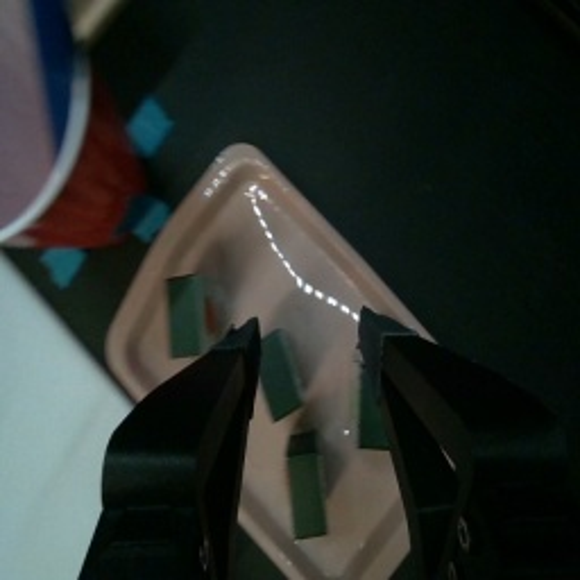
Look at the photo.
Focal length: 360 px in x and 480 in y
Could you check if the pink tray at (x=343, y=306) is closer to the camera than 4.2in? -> No
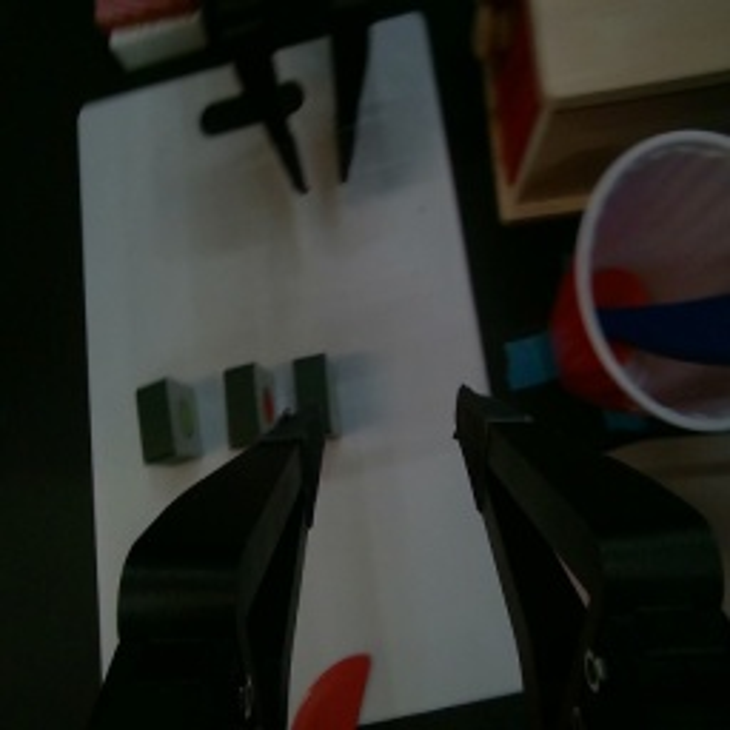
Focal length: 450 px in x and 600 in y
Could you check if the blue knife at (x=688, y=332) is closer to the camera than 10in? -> Yes
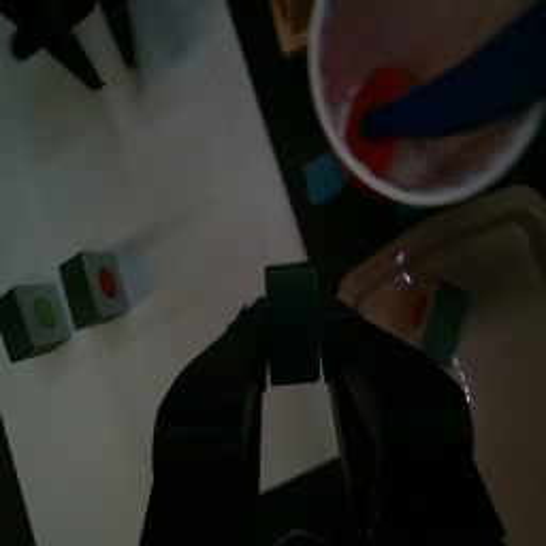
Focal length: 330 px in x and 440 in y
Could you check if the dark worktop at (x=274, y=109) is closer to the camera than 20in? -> Yes
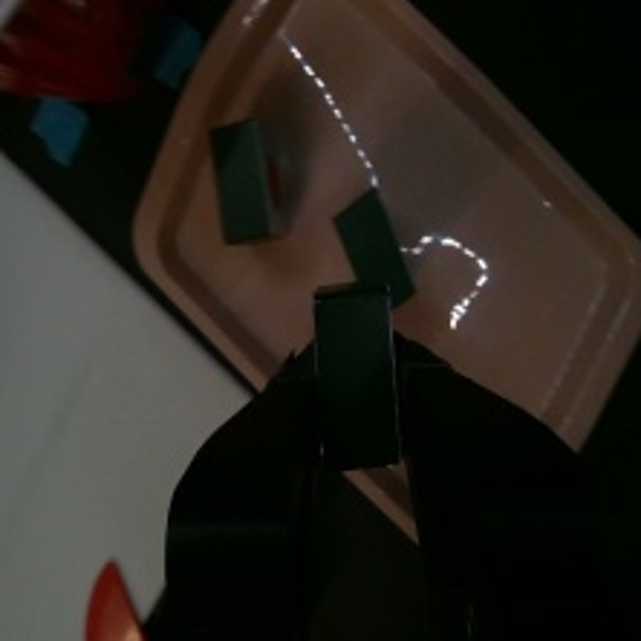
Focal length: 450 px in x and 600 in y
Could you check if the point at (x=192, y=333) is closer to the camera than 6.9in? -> No
